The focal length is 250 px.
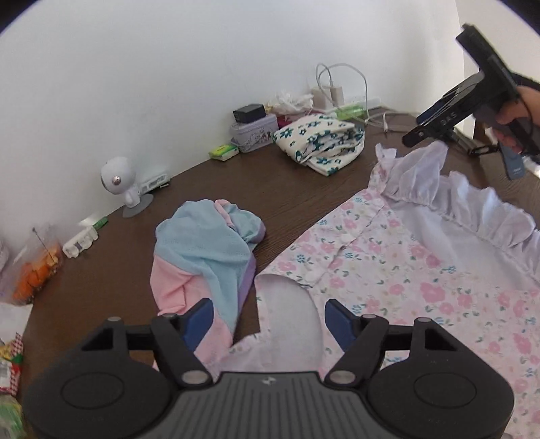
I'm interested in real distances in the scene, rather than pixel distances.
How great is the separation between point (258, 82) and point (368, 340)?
0.637 metres

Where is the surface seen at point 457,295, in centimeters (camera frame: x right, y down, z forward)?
(19.1, 5.2, 19.9)

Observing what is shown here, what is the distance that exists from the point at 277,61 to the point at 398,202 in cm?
48.6

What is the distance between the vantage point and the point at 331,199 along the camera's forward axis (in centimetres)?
36.0

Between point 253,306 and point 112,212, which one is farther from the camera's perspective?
point 112,212

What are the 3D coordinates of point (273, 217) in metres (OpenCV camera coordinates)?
(0.006, -0.039, 0.364)

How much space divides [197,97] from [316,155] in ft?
1.060

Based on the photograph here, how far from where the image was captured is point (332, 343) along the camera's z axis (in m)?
0.207

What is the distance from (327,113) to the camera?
57.8cm

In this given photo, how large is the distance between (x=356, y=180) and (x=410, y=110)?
67.0cm

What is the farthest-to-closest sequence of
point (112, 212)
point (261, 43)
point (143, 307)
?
point (112, 212) → point (261, 43) → point (143, 307)

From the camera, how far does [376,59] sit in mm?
585

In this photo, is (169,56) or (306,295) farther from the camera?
(169,56)

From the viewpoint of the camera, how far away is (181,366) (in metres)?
0.064

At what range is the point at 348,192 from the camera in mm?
362

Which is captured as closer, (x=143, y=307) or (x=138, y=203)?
(x=143, y=307)

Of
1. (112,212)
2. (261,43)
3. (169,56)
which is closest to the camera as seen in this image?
(169,56)

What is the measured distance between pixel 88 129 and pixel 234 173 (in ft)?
1.246

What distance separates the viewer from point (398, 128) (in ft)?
1.614

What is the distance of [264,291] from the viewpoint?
263 mm

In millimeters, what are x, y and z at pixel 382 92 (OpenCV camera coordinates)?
(374, -507, 664)

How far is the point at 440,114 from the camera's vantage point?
0.669ft

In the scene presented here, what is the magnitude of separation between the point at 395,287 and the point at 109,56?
0.680 meters
